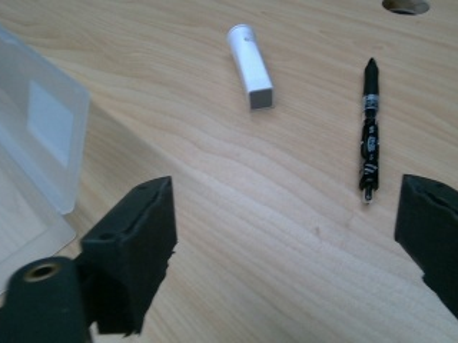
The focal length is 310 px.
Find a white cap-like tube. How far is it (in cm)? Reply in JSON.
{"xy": [241, 36], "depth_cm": 26.5}
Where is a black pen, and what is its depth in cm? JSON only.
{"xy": [369, 145], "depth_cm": 20.1}
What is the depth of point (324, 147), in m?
0.21
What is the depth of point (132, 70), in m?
0.28
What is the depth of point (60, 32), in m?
0.34
